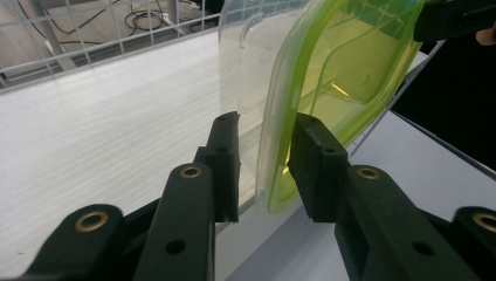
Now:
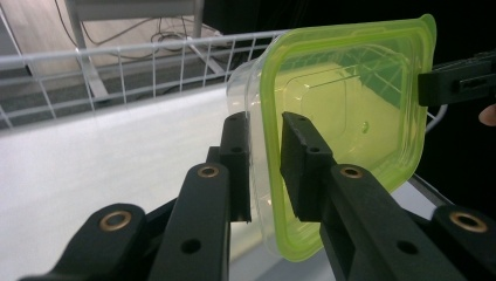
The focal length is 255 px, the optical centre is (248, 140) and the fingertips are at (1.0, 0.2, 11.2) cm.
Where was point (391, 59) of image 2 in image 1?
out of view
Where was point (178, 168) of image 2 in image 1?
[160, 122]
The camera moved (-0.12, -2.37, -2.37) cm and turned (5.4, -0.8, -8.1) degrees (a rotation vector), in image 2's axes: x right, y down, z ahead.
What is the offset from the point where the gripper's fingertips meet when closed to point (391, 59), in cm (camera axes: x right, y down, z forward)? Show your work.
Same point in image 1: out of view, so can't triangulate
Estimated depth ≈ 18.0 cm
Right of the camera = (x - centre x) · depth / focal length = (391 - 248) · 18.0 / 255 = 10.1 cm
Down from the camera = (y - centre y) · depth / focal length = (59 - 140) · 18.0 / 255 = -5.7 cm
From the fingertips = (right, down, depth) - fingertips = (10.1, -5.7, 18.0) - (1.0, 0.2, 11.2) = (9.1, -5.9, 6.8) cm
Between the fingers? no
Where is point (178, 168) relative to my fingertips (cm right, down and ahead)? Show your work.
Same point in image 1: (160, 122)
Lens distortion: small
Corrected for the turn = (160, 122) rotated by (-5.4, 0.8, 8.1) degrees = (166, 134)
Shift in y = 134 - 168 = -34 px
Pixels from centre = 134 - 140 = -6 px
Depth = (focal length · move down - pixels from centre · move ahead) / shift = (255 · (-2.37) - (-6) · (-2.37)) / (-34) = (-604.35 - 14.22) / (-34) = -618.57 / (-34) = 18.2 cm
Right of the camera = (x - centre x) · depth / focal length = (178 - 248) · 18.2 / 255 = -5.0 cm
Down from the camera = (y - centre y) · depth / focal length = (168 - 140) · 18.2 / 255 = 2.0 cm
From the fingertips = (right, down, depth) - fingertips = (-5.0, 2.0, 18.2) - (1.0, 0.2, 11.2) = (-6.0, 1.8, 7.0) cm
Between the fingers? no
